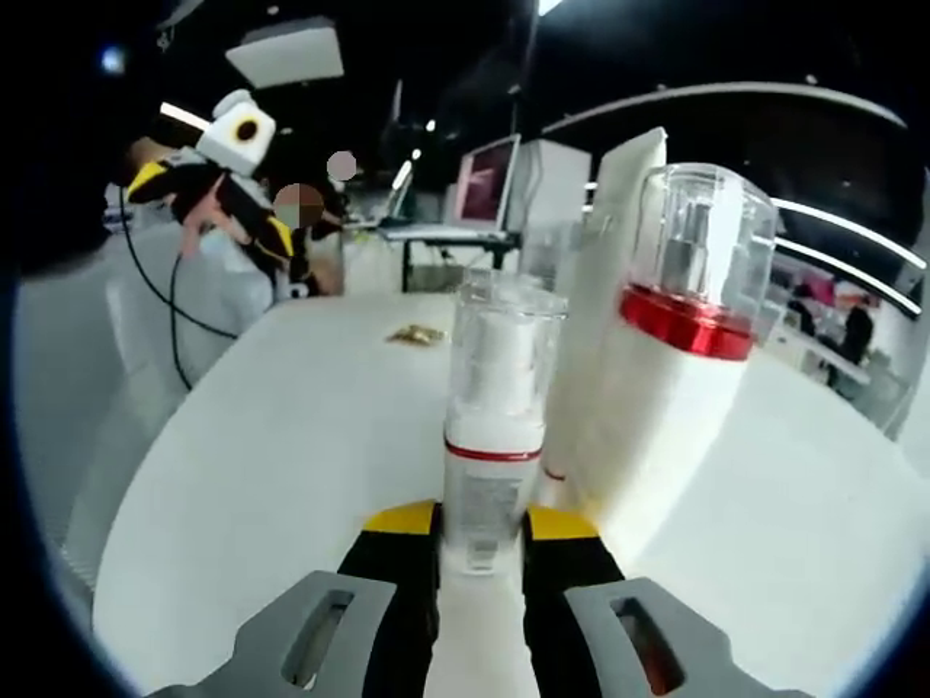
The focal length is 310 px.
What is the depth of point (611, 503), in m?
0.09
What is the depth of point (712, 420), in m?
0.07
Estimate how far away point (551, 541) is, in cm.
7.9
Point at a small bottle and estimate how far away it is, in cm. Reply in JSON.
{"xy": [509, 320], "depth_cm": 6.9}
